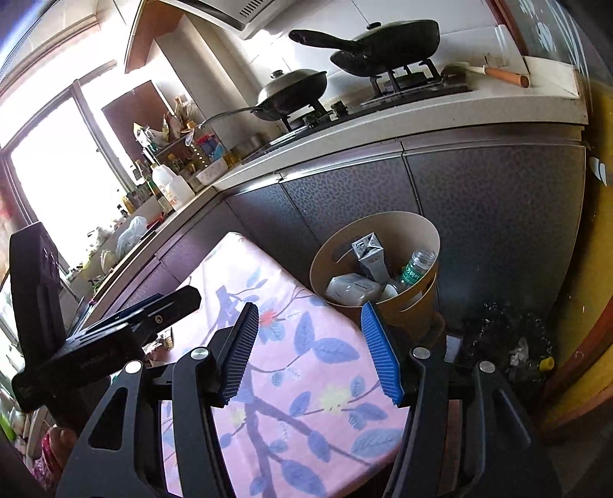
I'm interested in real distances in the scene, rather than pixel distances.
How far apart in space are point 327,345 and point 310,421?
8.2 cm

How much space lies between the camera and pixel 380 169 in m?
0.445

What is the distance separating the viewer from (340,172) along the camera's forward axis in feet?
1.686

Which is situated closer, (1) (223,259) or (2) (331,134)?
(2) (331,134)

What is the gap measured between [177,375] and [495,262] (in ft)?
1.874

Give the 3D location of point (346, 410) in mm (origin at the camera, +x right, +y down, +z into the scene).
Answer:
(33, 141, 173)

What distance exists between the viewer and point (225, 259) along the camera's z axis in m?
0.522

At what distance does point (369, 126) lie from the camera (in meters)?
0.372

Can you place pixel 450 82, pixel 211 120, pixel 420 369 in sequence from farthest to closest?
pixel 211 120 → pixel 450 82 → pixel 420 369

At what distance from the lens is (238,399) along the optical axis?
0.228m

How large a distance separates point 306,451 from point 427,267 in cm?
30.0

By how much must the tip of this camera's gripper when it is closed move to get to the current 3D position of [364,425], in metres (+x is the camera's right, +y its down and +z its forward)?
(0.046, 0.110, 0.026)

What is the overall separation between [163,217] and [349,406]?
123.4 centimetres

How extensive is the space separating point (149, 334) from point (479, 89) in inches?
20.25

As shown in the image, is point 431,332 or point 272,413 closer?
point 272,413

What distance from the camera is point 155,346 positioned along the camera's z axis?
0.359m

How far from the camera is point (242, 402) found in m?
0.224

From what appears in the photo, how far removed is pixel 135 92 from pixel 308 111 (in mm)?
1350

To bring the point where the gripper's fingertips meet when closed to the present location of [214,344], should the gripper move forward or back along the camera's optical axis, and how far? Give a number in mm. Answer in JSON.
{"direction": "back", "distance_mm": 44}

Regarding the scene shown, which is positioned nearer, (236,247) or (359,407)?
(359,407)

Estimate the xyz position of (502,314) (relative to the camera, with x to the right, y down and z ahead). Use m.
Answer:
(0.509, 0.166, 0.449)

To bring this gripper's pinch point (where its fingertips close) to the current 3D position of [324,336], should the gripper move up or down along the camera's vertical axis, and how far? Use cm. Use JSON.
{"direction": "down", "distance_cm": 5.4}

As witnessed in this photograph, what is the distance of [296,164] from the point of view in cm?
57.4

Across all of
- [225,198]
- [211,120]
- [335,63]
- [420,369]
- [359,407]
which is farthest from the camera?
[225,198]

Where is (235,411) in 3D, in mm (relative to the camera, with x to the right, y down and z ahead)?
(-84, 184, 217)

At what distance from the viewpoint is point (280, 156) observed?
0.563 meters

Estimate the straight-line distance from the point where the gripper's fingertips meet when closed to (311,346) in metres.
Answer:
0.129
